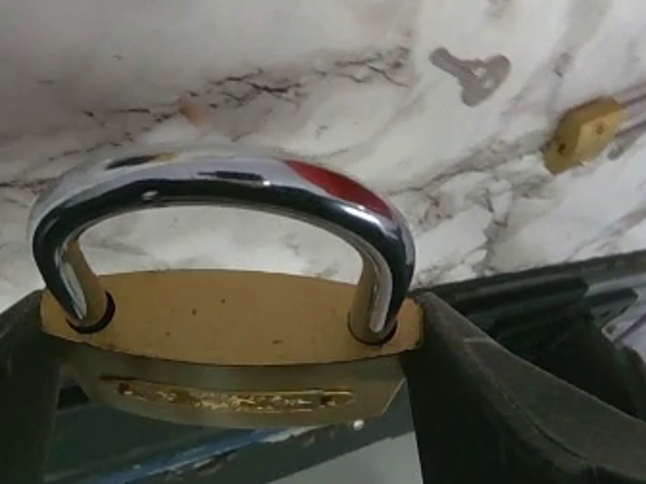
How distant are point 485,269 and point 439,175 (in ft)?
0.386

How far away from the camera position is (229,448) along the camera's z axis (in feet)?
1.187

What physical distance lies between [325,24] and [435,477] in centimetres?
11.8

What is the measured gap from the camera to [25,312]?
0.124 metres

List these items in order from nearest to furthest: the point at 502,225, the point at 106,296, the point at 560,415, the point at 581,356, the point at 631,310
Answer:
the point at 560,415 → the point at 106,296 → the point at 502,225 → the point at 581,356 → the point at 631,310

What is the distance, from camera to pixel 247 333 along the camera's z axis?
13.5cm

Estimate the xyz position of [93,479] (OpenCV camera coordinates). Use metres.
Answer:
(-0.095, 0.098, 0.309)

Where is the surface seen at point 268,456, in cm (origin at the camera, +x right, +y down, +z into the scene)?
(-3.0, 11.2, 40.0)

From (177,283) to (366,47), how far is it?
0.334 ft

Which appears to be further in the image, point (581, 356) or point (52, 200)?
point (581, 356)

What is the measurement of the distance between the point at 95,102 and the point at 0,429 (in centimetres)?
8.7

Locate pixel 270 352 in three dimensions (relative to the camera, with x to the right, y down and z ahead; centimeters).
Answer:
(-1.0, 1.9, 13.5)

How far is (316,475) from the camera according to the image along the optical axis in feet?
1.588

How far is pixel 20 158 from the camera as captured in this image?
6.53 inches

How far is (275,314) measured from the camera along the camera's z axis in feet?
0.452

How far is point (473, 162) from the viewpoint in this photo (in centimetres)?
29.6

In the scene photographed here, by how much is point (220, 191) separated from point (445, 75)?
6.30 inches

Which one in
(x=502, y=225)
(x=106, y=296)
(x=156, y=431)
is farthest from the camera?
(x=502, y=225)

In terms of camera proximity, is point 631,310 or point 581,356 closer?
point 581,356

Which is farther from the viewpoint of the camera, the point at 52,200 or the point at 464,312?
the point at 464,312

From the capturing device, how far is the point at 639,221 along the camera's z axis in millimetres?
485

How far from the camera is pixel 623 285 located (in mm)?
572
